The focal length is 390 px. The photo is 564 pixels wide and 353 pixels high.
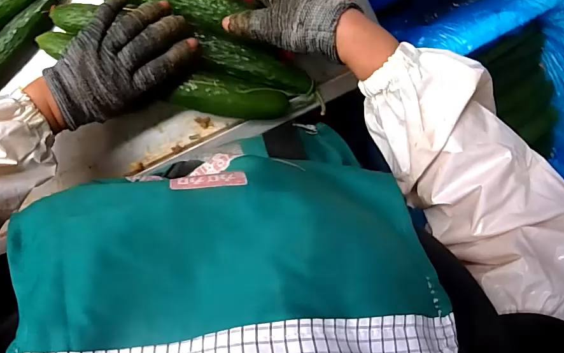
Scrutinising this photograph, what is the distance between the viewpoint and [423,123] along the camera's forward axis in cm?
26.2

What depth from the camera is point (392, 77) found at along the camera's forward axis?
26.8 centimetres

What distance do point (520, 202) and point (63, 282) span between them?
0.982 feet

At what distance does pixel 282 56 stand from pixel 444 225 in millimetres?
230

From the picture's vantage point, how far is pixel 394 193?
270mm

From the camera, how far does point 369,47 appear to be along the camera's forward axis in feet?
0.89

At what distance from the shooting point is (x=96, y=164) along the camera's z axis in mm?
414

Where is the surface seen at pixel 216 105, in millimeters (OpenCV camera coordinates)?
(-62, -68, 367)

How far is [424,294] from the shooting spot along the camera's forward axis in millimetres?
195

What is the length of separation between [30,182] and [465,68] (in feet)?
1.15

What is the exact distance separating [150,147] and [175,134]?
3.2 centimetres

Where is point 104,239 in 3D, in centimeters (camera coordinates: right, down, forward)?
(-8.5, 3.3, 17.7)

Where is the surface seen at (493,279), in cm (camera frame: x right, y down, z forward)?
(13.6, 6.7, 21.7)

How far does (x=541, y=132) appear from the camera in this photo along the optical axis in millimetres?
629

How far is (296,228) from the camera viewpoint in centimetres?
19.5

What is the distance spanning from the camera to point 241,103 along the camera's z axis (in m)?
0.37
